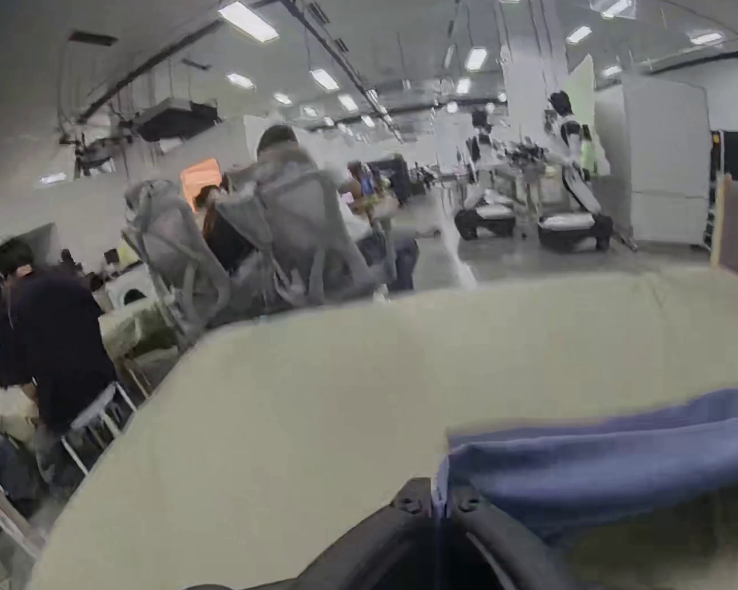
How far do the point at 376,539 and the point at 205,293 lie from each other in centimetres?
153.9

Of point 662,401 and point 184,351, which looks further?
point 184,351

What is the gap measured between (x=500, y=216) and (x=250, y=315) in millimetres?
2903

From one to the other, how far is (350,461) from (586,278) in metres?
0.88

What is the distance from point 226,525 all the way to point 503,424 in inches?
16.99

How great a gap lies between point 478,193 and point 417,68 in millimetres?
5042

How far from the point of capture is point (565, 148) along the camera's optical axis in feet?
7.62

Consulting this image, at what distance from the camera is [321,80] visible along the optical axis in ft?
20.92

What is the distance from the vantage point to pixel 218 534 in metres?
0.34

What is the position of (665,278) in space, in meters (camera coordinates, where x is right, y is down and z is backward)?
(0.926, -0.094, -0.740)

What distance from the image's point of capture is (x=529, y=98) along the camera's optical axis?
4504 millimetres

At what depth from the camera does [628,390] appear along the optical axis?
1.295 ft

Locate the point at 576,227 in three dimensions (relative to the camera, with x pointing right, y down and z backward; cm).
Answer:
(178.1, -65.8, -243.5)

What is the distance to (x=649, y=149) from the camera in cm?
204.5

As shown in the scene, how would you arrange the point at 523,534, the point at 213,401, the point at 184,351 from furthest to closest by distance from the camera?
the point at 184,351
the point at 213,401
the point at 523,534

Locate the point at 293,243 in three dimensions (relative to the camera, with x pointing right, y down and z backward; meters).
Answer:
(-0.284, -0.196, -1.208)

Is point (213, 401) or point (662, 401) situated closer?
point (662, 401)

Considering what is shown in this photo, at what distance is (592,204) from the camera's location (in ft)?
8.19

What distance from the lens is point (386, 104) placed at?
22.421ft

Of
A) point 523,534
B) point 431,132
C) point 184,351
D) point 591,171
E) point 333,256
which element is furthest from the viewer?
point 431,132

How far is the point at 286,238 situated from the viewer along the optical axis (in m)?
1.19

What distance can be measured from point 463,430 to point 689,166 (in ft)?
11.66

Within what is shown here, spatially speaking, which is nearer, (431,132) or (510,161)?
(510,161)
